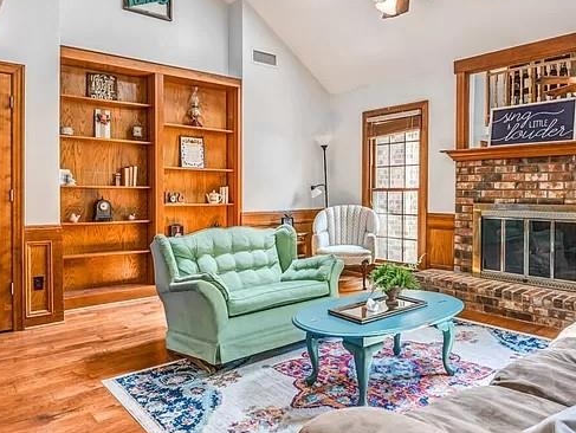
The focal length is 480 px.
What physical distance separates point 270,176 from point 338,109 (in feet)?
4.92

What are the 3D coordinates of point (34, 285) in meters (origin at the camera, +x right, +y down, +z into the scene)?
(-2.18, 0.59, 4.28)

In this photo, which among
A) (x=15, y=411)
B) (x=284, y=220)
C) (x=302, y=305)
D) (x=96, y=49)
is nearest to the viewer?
(x=15, y=411)

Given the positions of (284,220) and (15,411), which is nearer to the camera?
(15,411)

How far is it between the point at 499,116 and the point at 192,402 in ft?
13.6

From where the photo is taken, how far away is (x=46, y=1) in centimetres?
419

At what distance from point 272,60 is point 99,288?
343 cm

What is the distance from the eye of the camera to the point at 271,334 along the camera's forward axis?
3314mm

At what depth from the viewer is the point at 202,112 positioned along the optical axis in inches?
233

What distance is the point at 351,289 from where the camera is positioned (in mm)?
5559

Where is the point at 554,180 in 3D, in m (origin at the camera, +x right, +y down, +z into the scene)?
(2.57, -0.35, 4.47)

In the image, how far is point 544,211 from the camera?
4.54 metres

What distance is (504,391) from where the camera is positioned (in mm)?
1687

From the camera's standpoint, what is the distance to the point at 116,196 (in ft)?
17.7

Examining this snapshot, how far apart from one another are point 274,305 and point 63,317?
2234 millimetres

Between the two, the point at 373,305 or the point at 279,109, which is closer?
the point at 373,305

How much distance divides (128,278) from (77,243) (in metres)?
0.70

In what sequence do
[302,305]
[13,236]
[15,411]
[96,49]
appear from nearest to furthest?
[15,411]
[302,305]
[13,236]
[96,49]

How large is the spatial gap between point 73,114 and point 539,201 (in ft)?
15.8

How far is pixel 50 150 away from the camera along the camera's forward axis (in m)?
4.27

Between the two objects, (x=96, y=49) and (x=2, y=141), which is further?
(x=96, y=49)

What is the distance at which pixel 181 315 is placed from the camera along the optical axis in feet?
10.7

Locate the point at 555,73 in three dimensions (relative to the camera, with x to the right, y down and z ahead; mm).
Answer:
(3366, -1795, 5787)
